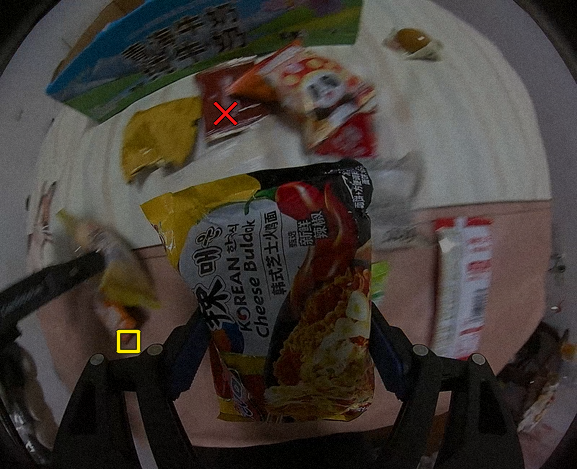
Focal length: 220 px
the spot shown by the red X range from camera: 19.1 cm
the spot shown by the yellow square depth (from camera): 20.8 cm
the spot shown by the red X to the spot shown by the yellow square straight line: 29.2 cm
